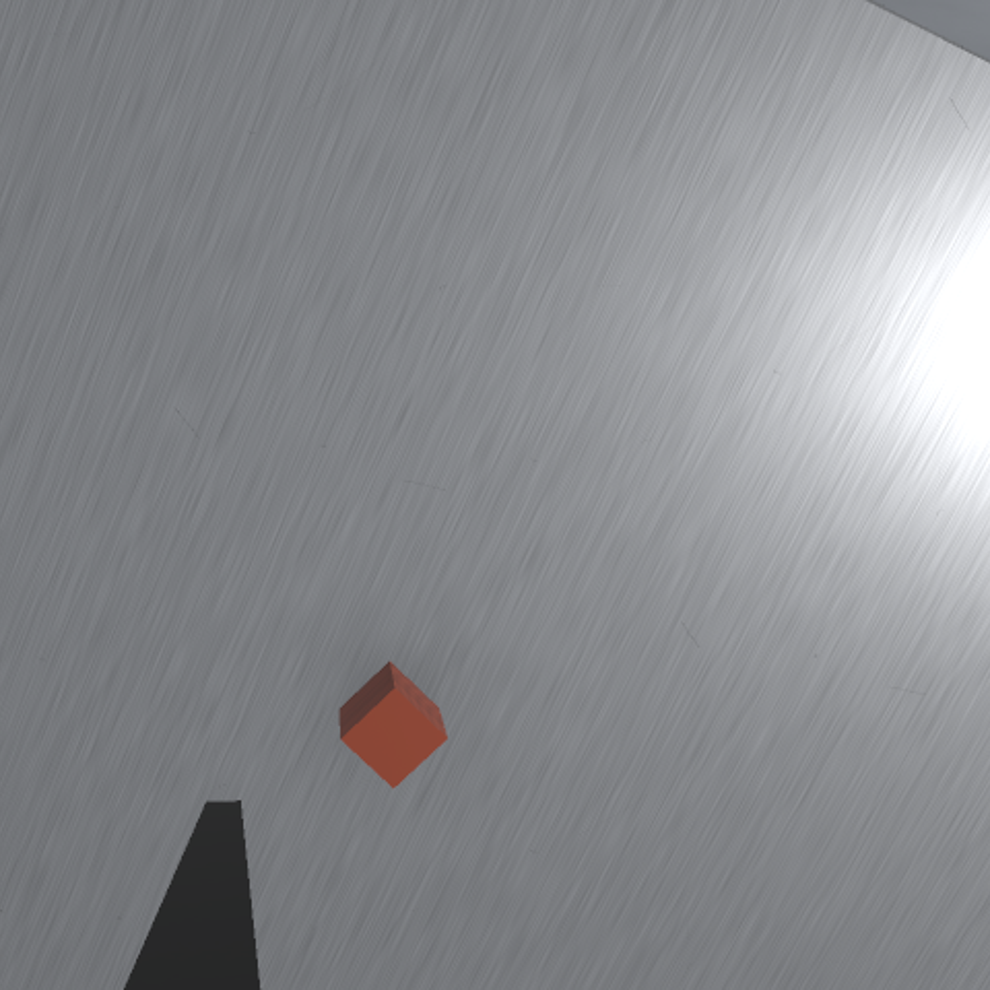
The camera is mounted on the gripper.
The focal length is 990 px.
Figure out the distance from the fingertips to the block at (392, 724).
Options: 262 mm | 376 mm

262 mm

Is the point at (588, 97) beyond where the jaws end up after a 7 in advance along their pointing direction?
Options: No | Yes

Yes

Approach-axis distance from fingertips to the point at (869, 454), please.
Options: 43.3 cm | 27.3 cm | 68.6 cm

27.3 cm

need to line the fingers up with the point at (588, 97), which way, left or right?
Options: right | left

right

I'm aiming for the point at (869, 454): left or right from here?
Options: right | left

right

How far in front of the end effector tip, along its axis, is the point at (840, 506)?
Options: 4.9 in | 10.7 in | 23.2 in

10.7 in

